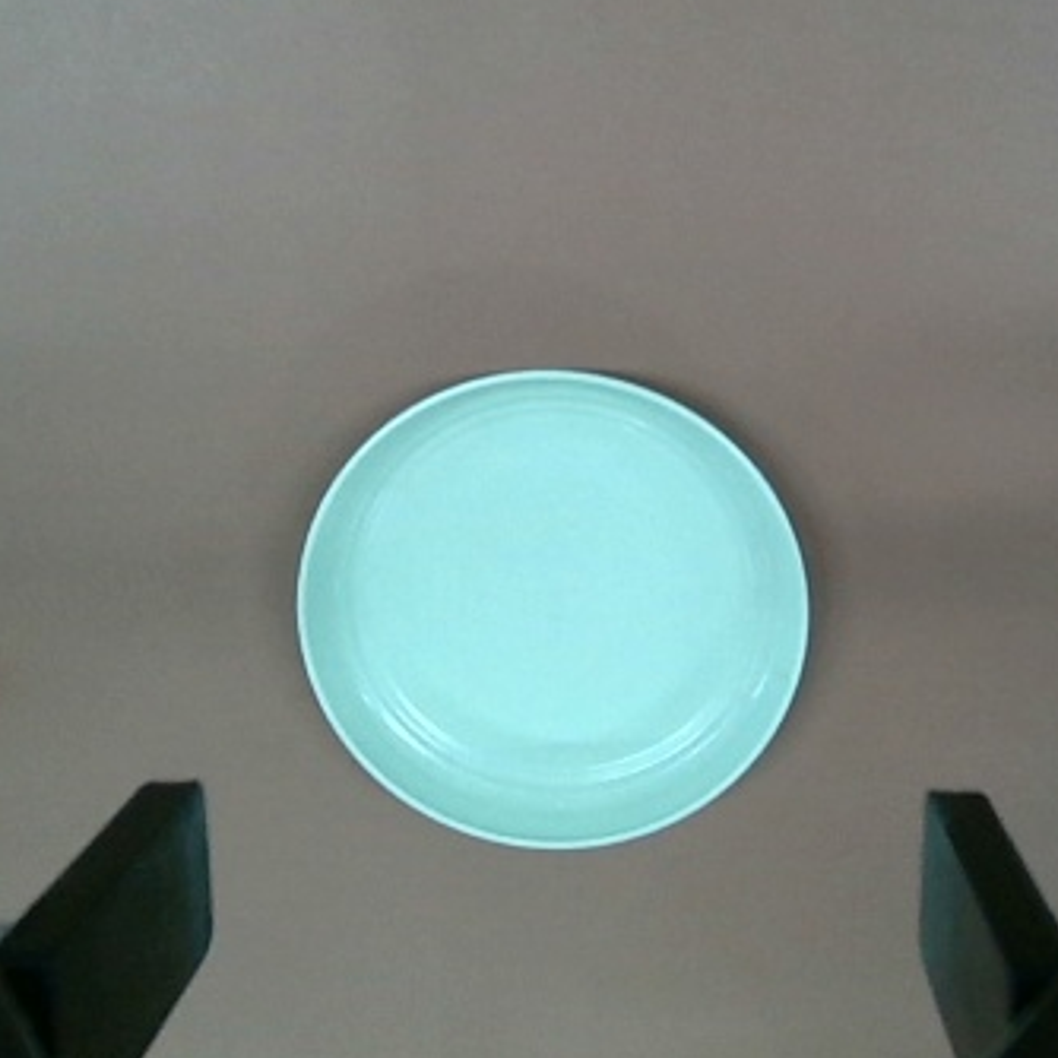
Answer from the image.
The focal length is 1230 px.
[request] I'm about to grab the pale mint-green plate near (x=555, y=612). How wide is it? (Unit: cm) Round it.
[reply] I'd estimate 20 cm.
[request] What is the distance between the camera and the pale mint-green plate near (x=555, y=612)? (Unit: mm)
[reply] It's roughly 496 mm from the lens.
